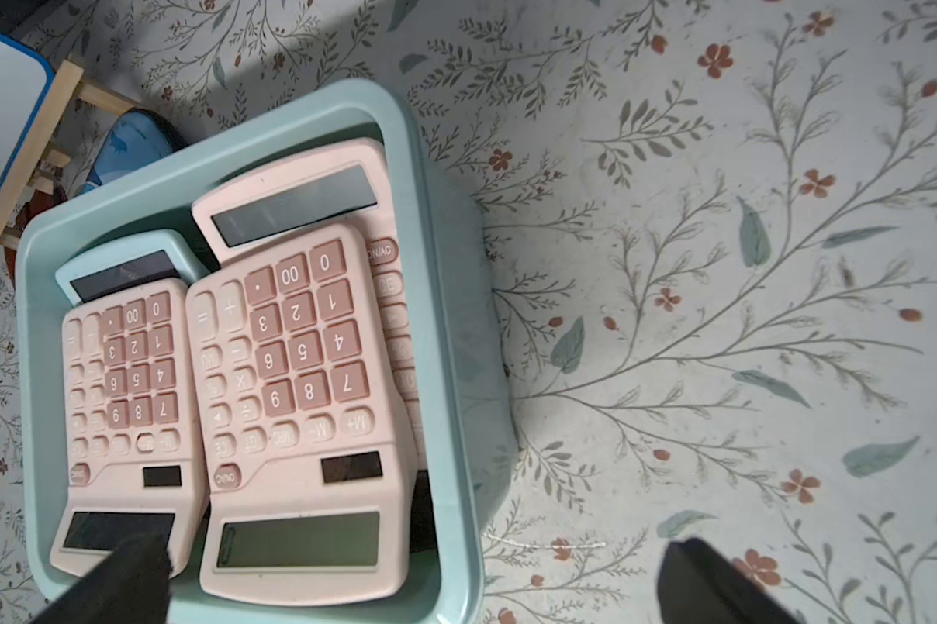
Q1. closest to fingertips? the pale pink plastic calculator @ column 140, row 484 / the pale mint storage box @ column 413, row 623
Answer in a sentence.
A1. Among the pale pink plastic calculator @ column 140, row 484 and the pale mint storage box @ column 413, row 623, the end effector's fingertips are closer to the pale mint storage box.

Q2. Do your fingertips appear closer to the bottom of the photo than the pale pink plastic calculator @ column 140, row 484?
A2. Yes.

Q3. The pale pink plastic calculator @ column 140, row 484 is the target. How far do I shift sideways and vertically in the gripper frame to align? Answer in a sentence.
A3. The alignment correction needed for the pale pink plastic calculator @ column 140, row 484 in the end effector's frame is 16.2 cm to the left and 15.0 cm down.

